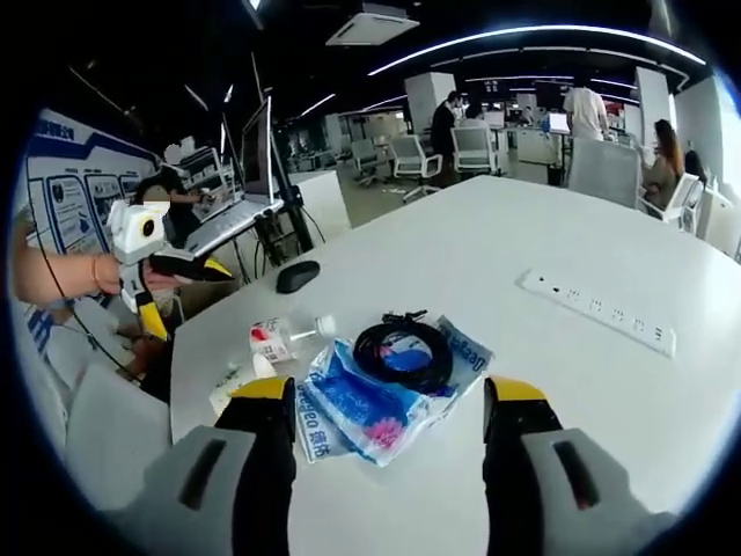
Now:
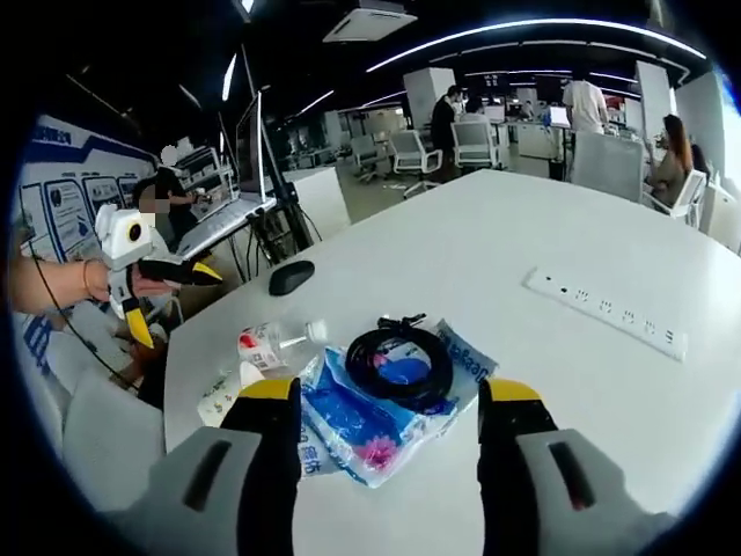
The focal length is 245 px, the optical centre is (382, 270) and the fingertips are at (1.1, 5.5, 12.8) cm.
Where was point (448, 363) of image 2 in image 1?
[449, 354]
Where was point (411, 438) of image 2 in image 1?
[416, 417]
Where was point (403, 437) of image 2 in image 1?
[409, 416]
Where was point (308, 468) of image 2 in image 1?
[318, 452]
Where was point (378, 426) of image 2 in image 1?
[385, 409]
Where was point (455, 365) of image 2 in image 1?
[455, 356]
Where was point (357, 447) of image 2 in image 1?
[365, 428]
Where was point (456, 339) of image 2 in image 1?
[456, 333]
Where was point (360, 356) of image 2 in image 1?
[367, 347]
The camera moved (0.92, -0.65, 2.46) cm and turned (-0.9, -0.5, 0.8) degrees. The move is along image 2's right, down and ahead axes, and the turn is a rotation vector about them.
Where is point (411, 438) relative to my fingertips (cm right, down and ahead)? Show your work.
Match in image 1: (416, 417)
Lens distortion: too large to triangulate
Depth ≈ 14.6 cm
Right of the camera ≈ 2.1 cm
Down from the camera ≈ 12.2 cm
From the fingertips = (right, down, depth) − fingertips = (2.1, 12.2, 14.6) − (1.1, 5.5, 12.8) = (1.0, 6.7, 1.8) cm
Is that point where the fingertips would close? no
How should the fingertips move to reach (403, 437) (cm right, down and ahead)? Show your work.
Match in image 1: (409, 416)
Lens distortion: too large to triangulate
Depth ≈ 14.3 cm
Right of the camera ≈ 1.5 cm
Down from the camera ≈ 11.8 cm
From the fingertips = (right, down, depth) − fingertips = (1.5, 11.8, 14.3) − (1.1, 5.5, 12.8) = (0.4, 6.3, 1.5) cm
Is that point where the fingertips would close? no
